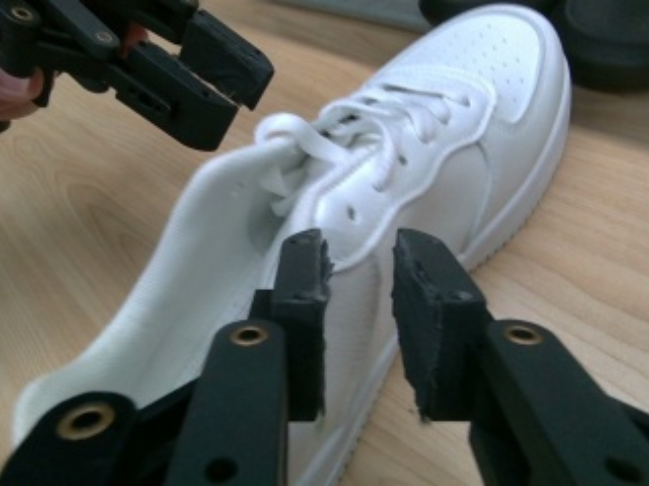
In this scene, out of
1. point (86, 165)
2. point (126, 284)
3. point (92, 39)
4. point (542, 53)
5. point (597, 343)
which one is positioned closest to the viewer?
point (92, 39)

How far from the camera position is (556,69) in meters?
0.196

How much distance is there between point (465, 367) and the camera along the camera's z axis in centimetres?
7.4

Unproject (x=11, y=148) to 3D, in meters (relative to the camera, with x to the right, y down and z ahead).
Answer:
(-0.285, -0.086, 0.397)

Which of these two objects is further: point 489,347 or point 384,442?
point 384,442

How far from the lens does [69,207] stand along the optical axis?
0.322 metres

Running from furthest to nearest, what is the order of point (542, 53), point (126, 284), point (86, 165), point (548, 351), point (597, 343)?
point (86, 165) > point (126, 284) > point (542, 53) > point (597, 343) > point (548, 351)

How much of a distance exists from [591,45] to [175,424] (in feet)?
0.793

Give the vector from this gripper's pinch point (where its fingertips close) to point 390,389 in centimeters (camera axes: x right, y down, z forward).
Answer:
(1.9, 5.6, 7.3)

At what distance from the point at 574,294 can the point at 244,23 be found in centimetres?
34.8

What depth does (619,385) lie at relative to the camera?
0.162 m

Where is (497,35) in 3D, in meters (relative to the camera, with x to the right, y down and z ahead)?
(0.081, -0.097, 0.204)

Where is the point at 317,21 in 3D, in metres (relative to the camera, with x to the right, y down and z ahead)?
(-0.006, -0.181, 0.357)

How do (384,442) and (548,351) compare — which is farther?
(384,442)

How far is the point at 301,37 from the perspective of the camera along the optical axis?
35.2 centimetres

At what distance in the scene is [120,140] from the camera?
1.147 ft

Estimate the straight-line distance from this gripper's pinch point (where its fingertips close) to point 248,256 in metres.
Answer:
0.033

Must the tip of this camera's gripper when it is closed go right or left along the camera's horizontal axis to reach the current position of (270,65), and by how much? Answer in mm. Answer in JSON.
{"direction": "left", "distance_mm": 31}

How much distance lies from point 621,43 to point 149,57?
0.207 m

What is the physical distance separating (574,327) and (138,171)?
29.0cm

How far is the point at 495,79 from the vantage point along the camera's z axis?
0.618 ft

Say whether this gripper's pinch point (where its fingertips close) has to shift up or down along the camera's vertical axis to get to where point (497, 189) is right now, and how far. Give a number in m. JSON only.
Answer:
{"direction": "up", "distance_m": 0.029}

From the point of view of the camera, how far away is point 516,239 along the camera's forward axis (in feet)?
0.672

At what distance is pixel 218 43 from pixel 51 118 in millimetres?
307

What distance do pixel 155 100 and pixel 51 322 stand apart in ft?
0.599

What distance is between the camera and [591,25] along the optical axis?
21.3cm
